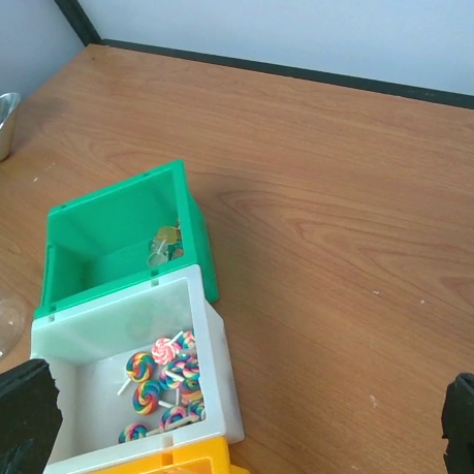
**Question:** Which is it for the yellow basket at pixel (x=197, y=469) to reach the green bin at pixel (x=100, y=232): farther from the camera, or closer to it?
**Answer:** farther

**Question:** Which sideways direction is toward the yellow basket at pixel (x=197, y=469) for the gripper, left or right?
**Answer:** left

**Question:** If the robot moves its gripper to the left, does the gripper head away from the white bin at pixel (x=87, y=341)? Reply YES or NO.
**Answer:** NO

**Question:** Relative to the yellow basket at pixel (x=197, y=469), which way is the green bin at pixel (x=100, y=232) in the photo: right or left?
**Answer:** left

**Question:** Against the green bin at pixel (x=100, y=232), is the white bin at pixel (x=87, y=341) down or up in the picture?
**Answer:** down

